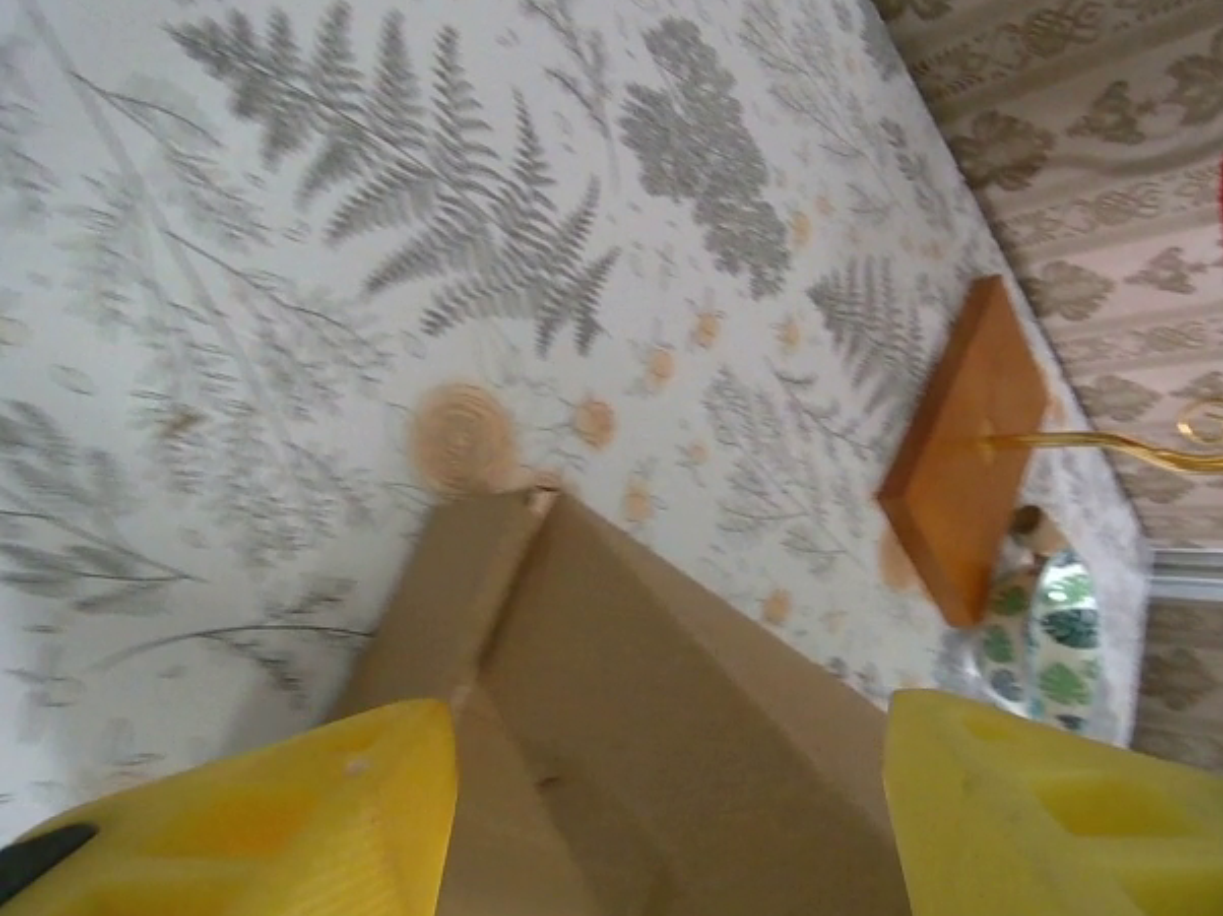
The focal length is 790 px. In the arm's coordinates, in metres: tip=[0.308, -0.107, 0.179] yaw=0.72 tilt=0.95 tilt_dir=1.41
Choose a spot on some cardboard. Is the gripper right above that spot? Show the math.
Cardboard: pixel (671, 772)
Spot straight below the gripper: (211, 623)
Error right in the image ≈ 0.045 m
Error up in the image ≈ -0.023 m
Image right, in the arm's axes = (cos(yaw), sin(yaw)) = (cos(0.72), sin(0.72)) = (0.752, 0.659)
Image up, in the arm's axes = (-sin(yaw), cos(yaw)) = (-0.659, 0.752)
Move = error right × image right + error up × image up = 0.045 × (0.752, 0.659) + (-0.023) × (-0.659, 0.752) = (0.049, 0.012) m
Target = tip + move = (0.308, -0.107) + (0.049, 0.012) = (0.357, -0.095) m
Length of the move = √(0.049² + 0.012²) = 0.050 m
Lined up (within 0.02 m)? 0.050 ≥ 0.02, so no
